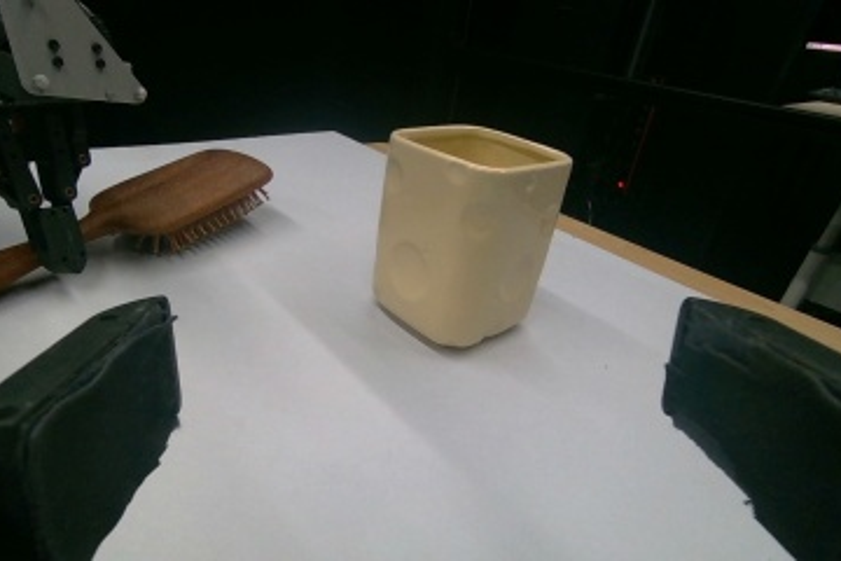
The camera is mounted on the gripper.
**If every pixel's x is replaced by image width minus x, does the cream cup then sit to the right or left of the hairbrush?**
Left.

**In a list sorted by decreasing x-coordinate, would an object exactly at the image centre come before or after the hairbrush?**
Before.

